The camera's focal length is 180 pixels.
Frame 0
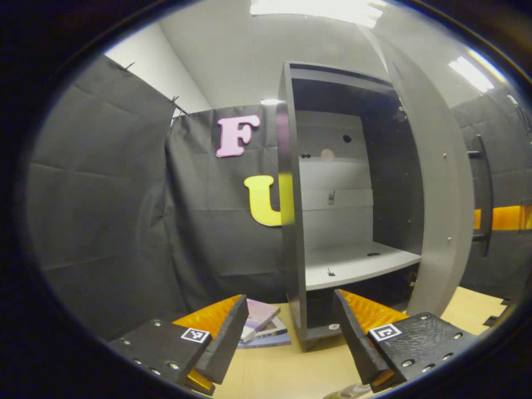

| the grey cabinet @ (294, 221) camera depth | 31.3 cm |
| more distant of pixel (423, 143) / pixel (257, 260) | pixel (257, 260) |
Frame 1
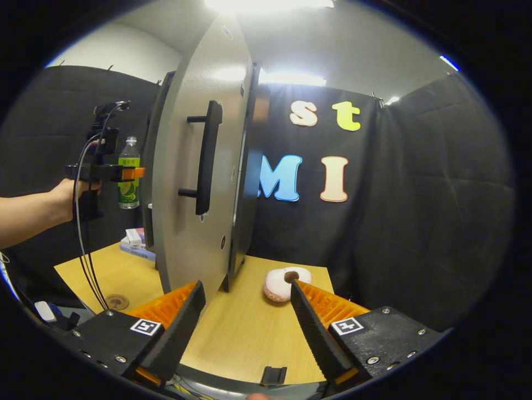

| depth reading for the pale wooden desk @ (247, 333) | 36.6 cm |
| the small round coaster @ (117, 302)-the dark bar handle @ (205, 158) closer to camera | the dark bar handle |
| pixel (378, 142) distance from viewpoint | 91.0 cm |
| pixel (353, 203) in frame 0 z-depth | 60.6 cm |
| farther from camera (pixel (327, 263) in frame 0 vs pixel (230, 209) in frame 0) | pixel (230, 209) in frame 0 |
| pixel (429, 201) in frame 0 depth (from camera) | 30.8 cm |
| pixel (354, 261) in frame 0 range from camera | 42.3 cm |
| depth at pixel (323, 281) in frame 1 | 68.2 cm |
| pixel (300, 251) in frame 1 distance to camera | 99.8 cm |
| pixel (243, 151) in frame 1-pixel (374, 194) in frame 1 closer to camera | pixel (243, 151) in frame 1 |
